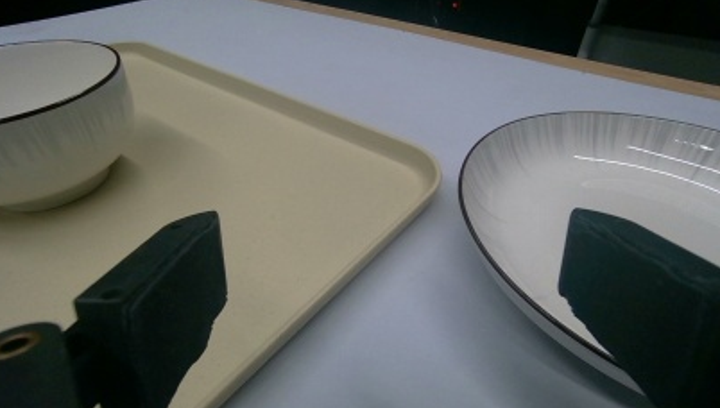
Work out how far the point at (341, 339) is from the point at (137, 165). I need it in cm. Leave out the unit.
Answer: 17.6
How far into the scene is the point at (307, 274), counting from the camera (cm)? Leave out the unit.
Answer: 17.5
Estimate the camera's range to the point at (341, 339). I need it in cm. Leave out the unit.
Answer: 15.3
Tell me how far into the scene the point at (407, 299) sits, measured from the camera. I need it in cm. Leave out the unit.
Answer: 16.9
